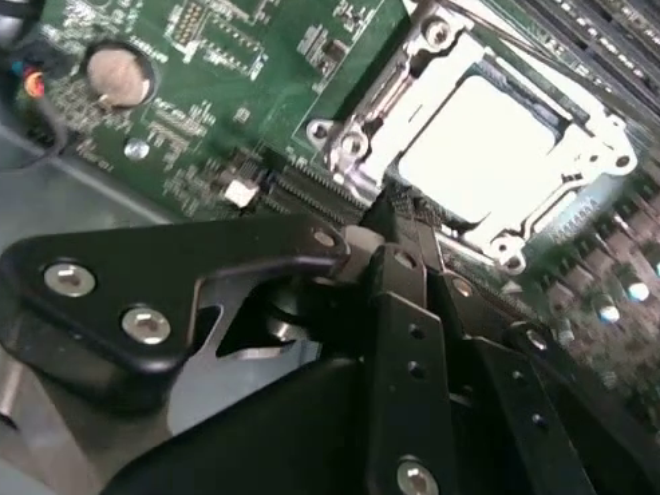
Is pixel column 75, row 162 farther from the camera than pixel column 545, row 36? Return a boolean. true
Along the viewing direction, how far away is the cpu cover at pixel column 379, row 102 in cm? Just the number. 18
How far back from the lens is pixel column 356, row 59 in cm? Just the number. 18
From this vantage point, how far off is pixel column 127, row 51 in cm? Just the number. 18
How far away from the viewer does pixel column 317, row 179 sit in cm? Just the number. 20
